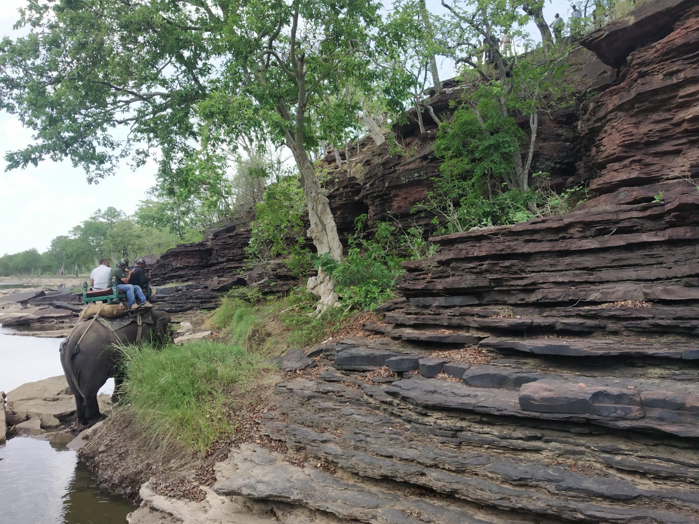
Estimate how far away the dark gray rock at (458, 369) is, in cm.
509.8
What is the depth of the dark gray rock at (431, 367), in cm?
530.9
